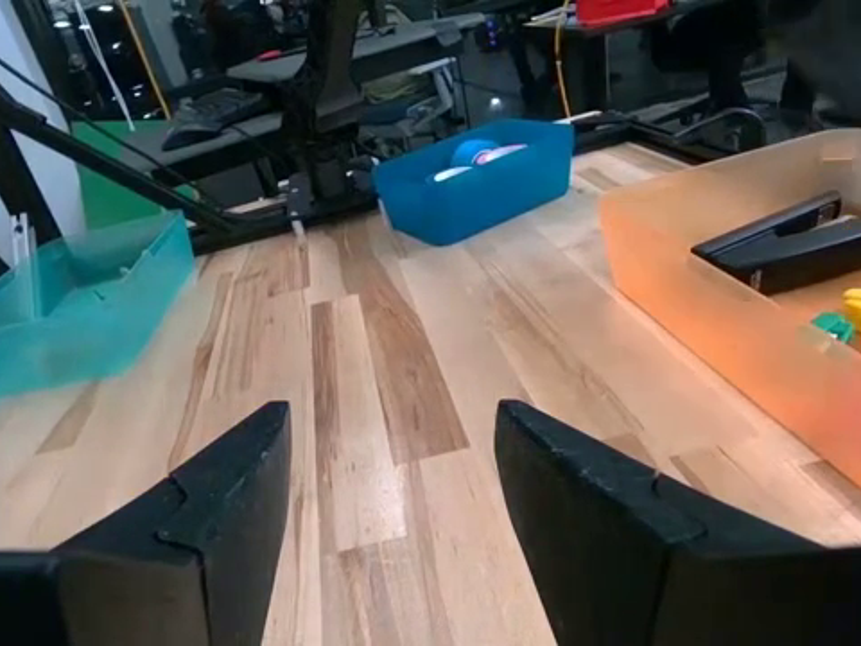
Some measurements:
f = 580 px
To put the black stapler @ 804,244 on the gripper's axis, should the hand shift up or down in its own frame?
down
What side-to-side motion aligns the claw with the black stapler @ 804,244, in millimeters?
277 right
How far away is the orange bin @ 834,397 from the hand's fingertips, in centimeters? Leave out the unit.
23.0
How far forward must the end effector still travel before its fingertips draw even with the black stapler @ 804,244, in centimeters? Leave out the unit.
26.2
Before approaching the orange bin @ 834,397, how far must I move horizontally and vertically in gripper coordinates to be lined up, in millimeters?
191 right, 56 down
